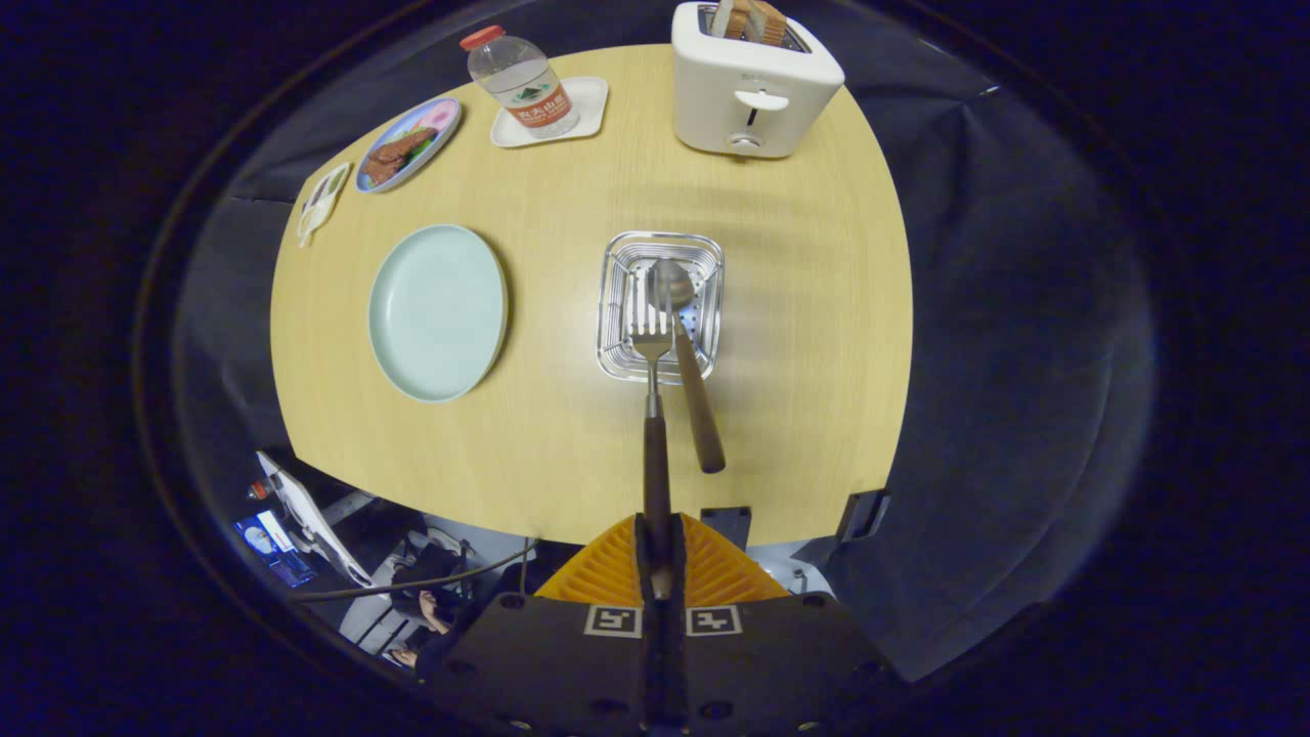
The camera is twelve inches above the table.
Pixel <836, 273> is zero inches above the table.
